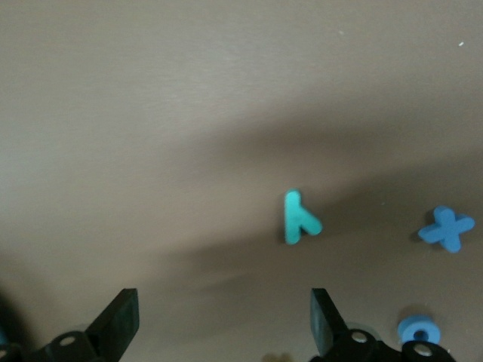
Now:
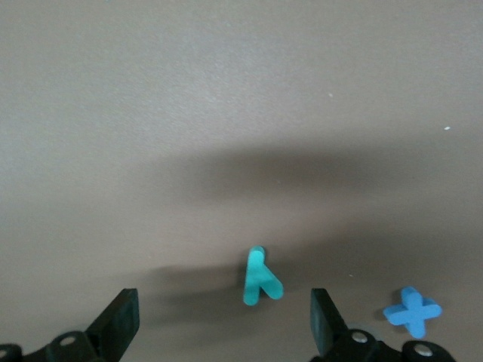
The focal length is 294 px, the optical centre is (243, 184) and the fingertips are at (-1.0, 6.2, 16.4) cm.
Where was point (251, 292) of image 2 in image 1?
[292, 231]
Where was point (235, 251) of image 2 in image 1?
[271, 198]
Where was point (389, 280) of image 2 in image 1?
[420, 203]
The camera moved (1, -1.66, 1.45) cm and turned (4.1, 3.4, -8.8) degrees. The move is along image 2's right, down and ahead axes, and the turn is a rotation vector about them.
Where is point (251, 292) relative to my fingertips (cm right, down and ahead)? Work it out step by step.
In image 1: (292, 231)
Lens distortion: small
Without the rotation = (292, 231) rotated by (-4.1, -3.4, 8.8) degrees = (265, 258)
Parallax in y = 258 − 292 = -34 px
Pixels from centre = 258 − 184 = 74 px
Depth = (focal length × move down − pixels from centre × move ahead) / parallax = (294 × (-1.66) − 74 × 1.45) / (-34) = (-488.04 − 107.3) / (-34) = -595.34 / (-34) = 17.5 cm
Right of the camera = (x − centre x) × depth / focal length = (251 − 243) × 17.5 / 294 = 0.5 cm
Down from the camera = (y − centre y) × depth / focal length = (292 − 184) × 17.5 / 294 = 6.4 cm
Offset = (right, down, depth) − fingertips = (0.5, 6.4, 17.5) − (-1.0, 6.2, 16.4) = (1.5, 0.2, 1.1) cm
Is that point where the fingertips would close? maybe
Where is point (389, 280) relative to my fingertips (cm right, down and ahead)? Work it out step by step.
In image 1: (420, 203)
Lens distortion: small
Without the rotation = (420, 203) rotated by (-4.1, -3.4, 8.8) degrees = (392, 248)
Parallax in y = 248 − 280 = -32 px
Pixels from centre = 248 − 184 = 64 px
Depth = (focal length × move down − pixels from centre × move ahead) / parallax = (294 × (-1.66) − 64 × 1.45) / (-32) = (-488.04 − 92.8) / (-32) = -580.84 / (-32) = 18.2 cm
Right of the camera = (x − centre x) × depth / focal length = (389 − 243) × 18.2 / 294 = 9.0 cm
Down from the camera = (y − centre y) × depth / focal length = (280 − 184) × 18.2 / 294 = 5.9 cm
Offset = (right, down, depth) − fingertips = (9.0, 5.9, 18.2) − (-1.0, 6.2, 16.4) = (10.0, -0.3, 1.8) cm
Is that point where the fingertips would close? no
